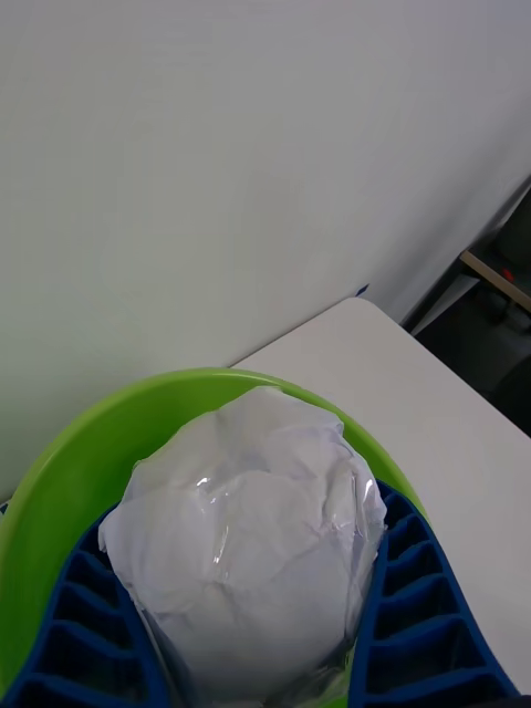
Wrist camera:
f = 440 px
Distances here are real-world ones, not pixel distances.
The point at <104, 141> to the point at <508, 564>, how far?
50.9 centimetres
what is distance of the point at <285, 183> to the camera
31.2 centimetres
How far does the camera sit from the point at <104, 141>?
18.9 centimetres
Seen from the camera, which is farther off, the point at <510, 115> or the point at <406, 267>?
the point at <406, 267>
